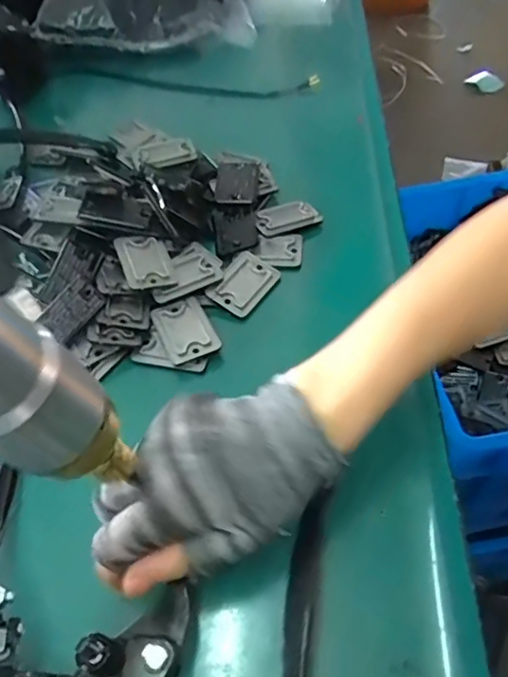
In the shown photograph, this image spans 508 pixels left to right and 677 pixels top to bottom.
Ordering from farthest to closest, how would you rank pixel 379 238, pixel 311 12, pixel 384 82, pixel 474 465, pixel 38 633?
1. pixel 384 82
2. pixel 311 12
3. pixel 474 465
4. pixel 379 238
5. pixel 38 633

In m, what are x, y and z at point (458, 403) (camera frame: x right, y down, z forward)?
(0.229, 0.074, 0.659)

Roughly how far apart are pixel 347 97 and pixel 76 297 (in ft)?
1.205

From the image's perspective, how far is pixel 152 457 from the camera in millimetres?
275

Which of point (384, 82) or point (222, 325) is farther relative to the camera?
point (384, 82)

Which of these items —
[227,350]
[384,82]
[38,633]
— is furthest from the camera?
[384,82]

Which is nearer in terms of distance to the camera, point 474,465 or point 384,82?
point 474,465

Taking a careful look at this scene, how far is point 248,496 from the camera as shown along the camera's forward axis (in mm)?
272

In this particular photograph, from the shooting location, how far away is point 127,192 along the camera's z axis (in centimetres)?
50.4

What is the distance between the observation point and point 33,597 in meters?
0.325

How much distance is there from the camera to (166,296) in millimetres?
425

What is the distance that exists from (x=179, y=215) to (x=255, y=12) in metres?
0.394

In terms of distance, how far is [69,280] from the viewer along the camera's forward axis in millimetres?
429

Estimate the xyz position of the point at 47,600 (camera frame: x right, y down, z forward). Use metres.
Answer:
(-0.116, 0.148, 0.327)

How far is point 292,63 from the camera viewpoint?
64.9 cm

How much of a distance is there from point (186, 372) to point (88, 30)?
475 millimetres

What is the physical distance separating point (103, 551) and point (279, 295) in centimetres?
23.4

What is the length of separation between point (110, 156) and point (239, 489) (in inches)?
15.36

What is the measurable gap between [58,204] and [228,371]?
0.197 metres

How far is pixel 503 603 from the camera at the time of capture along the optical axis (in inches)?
18.51

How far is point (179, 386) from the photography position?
39.9cm

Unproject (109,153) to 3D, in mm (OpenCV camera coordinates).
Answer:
(-134, -171, 555)

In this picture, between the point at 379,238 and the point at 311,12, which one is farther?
the point at 311,12
